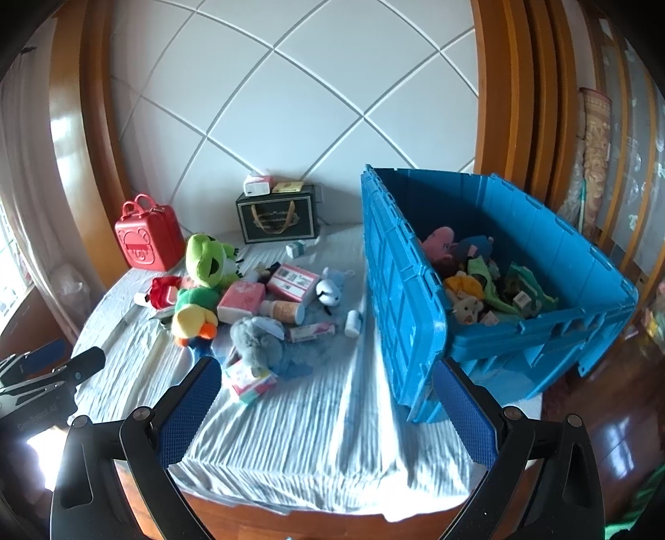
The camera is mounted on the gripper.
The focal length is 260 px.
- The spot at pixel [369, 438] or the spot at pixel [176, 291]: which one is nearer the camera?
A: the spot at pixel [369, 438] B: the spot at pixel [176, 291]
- A
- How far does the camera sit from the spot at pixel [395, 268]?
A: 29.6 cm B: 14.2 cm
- A
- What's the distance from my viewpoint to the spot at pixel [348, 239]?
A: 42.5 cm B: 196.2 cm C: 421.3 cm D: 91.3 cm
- D
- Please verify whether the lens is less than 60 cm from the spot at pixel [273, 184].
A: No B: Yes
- A
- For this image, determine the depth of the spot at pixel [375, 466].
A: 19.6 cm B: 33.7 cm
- B
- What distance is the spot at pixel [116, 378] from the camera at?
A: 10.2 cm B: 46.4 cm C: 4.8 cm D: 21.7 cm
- B
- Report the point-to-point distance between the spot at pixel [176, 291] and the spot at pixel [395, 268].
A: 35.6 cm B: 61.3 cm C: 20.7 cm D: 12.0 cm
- B
